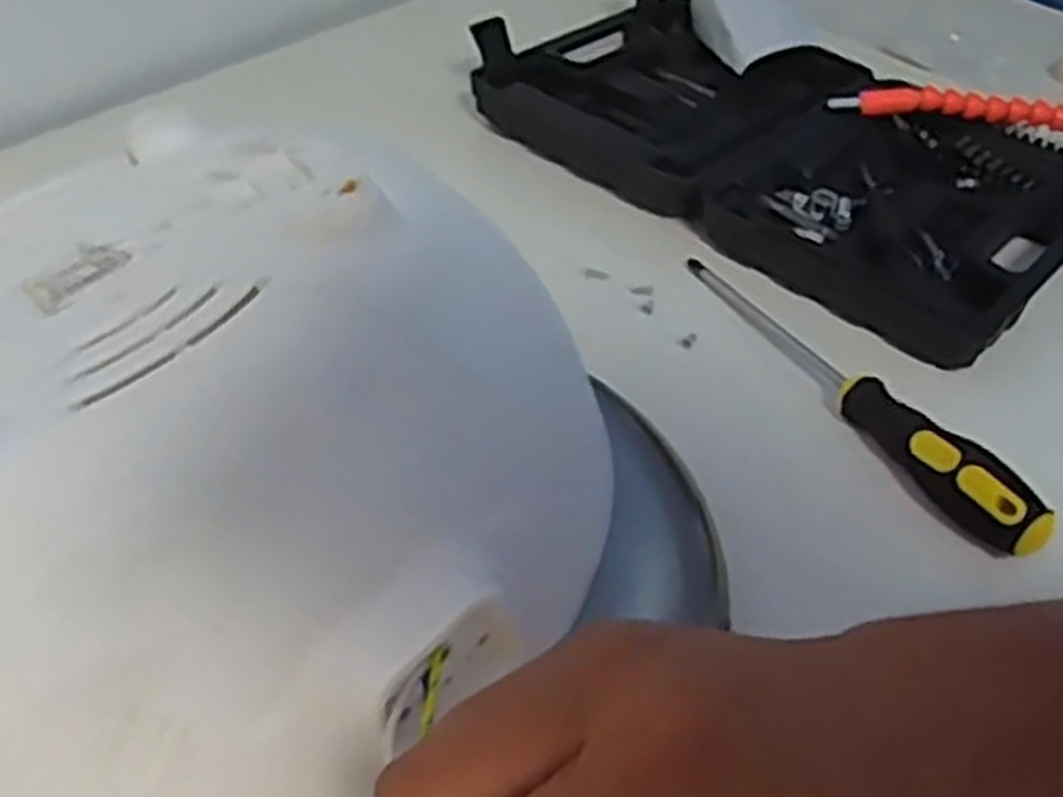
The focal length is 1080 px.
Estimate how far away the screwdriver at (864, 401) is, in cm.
47.9
